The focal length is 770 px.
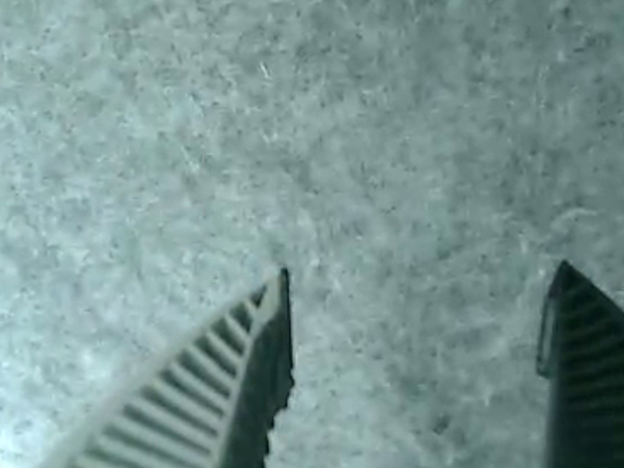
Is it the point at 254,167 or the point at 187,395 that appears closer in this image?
the point at 187,395

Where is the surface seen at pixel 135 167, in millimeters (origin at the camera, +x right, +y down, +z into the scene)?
(-43, -16, 189)

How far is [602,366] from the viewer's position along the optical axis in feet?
0.331

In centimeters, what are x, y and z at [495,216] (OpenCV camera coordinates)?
(4.6, -0.4, 18.9)

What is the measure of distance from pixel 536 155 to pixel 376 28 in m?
0.050

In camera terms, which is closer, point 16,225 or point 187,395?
point 187,395

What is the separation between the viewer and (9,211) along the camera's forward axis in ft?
0.635

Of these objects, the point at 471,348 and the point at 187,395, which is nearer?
the point at 187,395

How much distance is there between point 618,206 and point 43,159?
5.56 inches

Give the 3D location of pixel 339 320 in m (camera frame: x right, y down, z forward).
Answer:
(0.007, 0.022, 0.198)

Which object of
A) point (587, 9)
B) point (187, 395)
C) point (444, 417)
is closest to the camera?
point (187, 395)

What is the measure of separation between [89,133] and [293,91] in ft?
0.164

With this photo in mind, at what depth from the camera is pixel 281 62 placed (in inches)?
7.14

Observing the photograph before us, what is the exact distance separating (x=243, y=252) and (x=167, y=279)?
0.81 inches

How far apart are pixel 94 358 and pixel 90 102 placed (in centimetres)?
6.5

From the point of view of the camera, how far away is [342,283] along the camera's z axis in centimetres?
19.5

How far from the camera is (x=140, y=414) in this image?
9.9 centimetres

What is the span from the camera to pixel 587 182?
186 mm

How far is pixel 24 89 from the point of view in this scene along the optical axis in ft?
0.609

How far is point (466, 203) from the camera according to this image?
188 mm

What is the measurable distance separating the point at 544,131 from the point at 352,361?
0.250 ft

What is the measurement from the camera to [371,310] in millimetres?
197

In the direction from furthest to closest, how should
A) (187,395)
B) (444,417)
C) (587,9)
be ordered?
1. (444,417)
2. (587,9)
3. (187,395)
